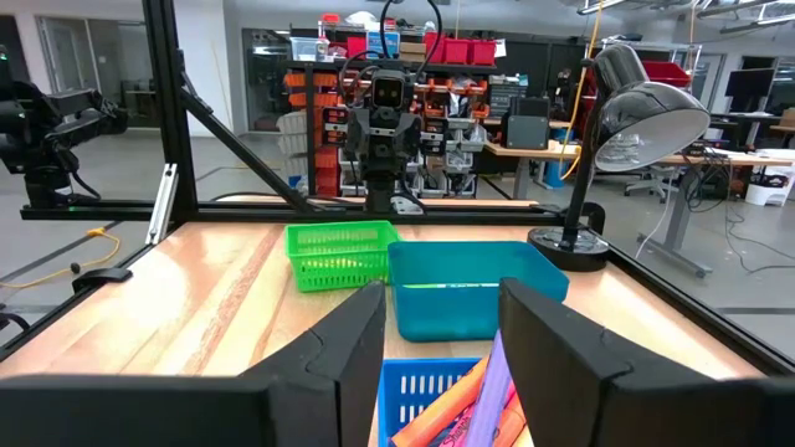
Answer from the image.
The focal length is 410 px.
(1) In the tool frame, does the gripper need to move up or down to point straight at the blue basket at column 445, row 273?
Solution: down
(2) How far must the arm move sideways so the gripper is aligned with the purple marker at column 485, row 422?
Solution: right: 43 millimetres
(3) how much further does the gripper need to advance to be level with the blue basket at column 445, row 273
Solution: about 366 millimetres
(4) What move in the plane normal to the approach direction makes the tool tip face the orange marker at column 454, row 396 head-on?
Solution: right: 27 millimetres / down: 150 millimetres
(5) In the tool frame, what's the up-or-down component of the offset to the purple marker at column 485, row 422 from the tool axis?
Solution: down: 150 millimetres
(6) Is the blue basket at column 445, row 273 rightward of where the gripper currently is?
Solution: yes
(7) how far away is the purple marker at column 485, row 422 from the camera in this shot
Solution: about 253 millimetres
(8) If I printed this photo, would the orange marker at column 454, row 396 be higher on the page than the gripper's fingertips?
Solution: no
